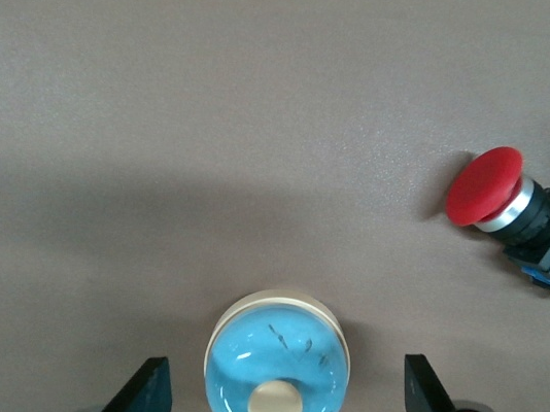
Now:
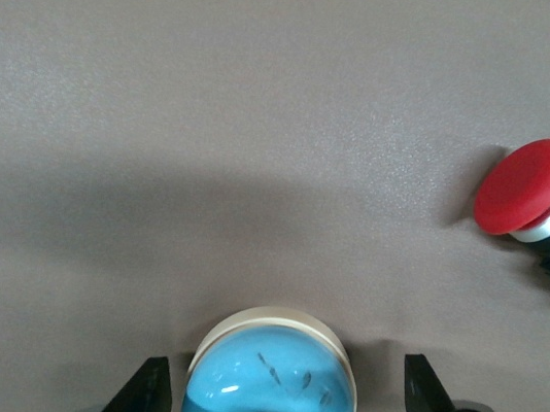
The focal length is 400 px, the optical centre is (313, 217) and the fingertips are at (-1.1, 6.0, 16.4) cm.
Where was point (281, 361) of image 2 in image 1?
[287, 331]
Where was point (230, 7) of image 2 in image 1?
[239, 39]
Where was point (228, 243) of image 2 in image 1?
[240, 236]
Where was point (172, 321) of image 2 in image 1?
[192, 303]
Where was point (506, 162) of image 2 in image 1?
[472, 165]
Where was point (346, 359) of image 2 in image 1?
[341, 332]
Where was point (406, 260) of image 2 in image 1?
[390, 248]
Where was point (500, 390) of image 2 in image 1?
[471, 359]
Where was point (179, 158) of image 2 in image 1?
[198, 165]
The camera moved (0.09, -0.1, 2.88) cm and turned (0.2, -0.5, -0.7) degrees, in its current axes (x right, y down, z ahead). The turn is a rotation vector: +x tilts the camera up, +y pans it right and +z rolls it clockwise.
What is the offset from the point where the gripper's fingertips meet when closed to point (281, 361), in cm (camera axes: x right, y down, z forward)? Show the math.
Match in image 1: (287, 331)
Lens distortion: small
Without the rotation = (287, 331) rotated by (-0.2, 0.5, 0.7) degrees = (289, 332)
Disparity in y = 332 − 361 = -29 px
Pixels from centre = 332 − 217 = 115 px
Depth = (focal length × move down − pixels from centre × move ahead) ÷ disparity = (400 × (-0.1) − 115 × 2.88) ÷ (-29) = (-40 − 331.2) ÷ (-29) = -371.2 ÷ (-29) = 12.8 cm
Right of the camera = (x − centre x) × depth ÷ focal length = (281 − 313) × 12.8 ÷ 400 = -1.0 cm
Down from the camera = (y − centre y) × depth ÷ focal length = (361 − 217) × 12.8 ÷ 400 = 4.6 cm
Offset = (right, down, depth) − fingertips = (-1.0, 4.6, 12.8) − (-1.1, 6.0, 16.4) = (0.1, -1.4, -3.6) cm
Between the fingers? maybe
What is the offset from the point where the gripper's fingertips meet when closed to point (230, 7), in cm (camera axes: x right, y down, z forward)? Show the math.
Match in image 1: (239, 39)
Lens distortion: small
Without the rotation = (239, 39) rotated by (-0.2, 0.5, 0.7) degrees = (245, 40)
Disparity in y = 40 − 7 = 33 px
Pixels from centre = 40 − 217 = -177 px
Depth = (focal length × move down − pixels from centre × move ahead) ÷ disparity = (400 × (-0.1) − (-177) × 2.88) ÷ 33 = (-40 − (-509.76)) ÷ 33 = 469.76 ÷ 33 = 14.2 cm
Right of the camera = (x − centre x) × depth ÷ focal length = (230 − 313) × 14.2 ÷ 400 = -2.9 cm
Down from the camera = (y − centre y) × depth ÷ focal length = (7 − 217) × 14.2 ÷ 400 = -7.5 cm
Offset = (right, down, depth) − fingertips = (-2.9, -7.5, 14.2) − (-1.1, 6.0, 16.4) = (-1.8, -13.5, -2.2) cm
Between the fingers? no
